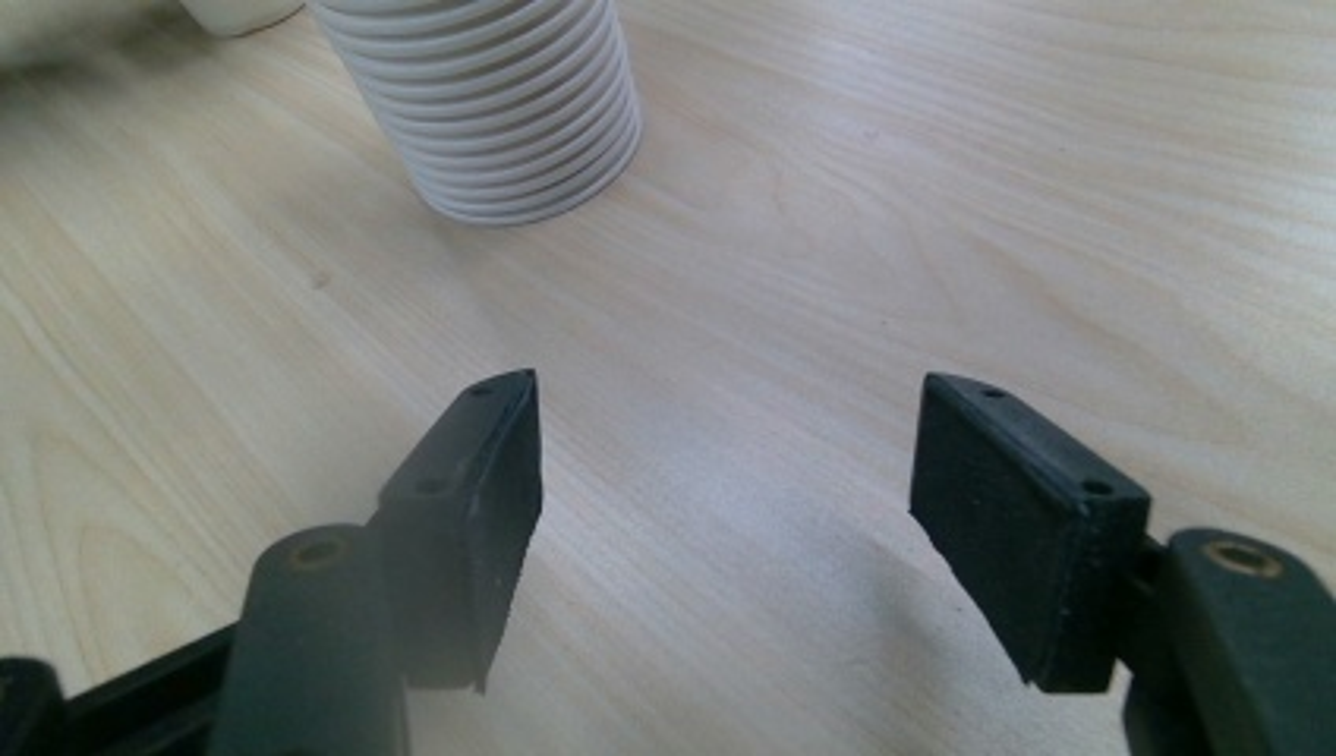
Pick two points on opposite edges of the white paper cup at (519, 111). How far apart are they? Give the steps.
True size ≈ 7.1 cm
Opposite edges: (373, 111), (638, 111)
Size in pixels = 638 - 373 = 265 px
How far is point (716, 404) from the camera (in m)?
0.155
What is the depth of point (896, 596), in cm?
12.7
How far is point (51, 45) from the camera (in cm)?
30.9
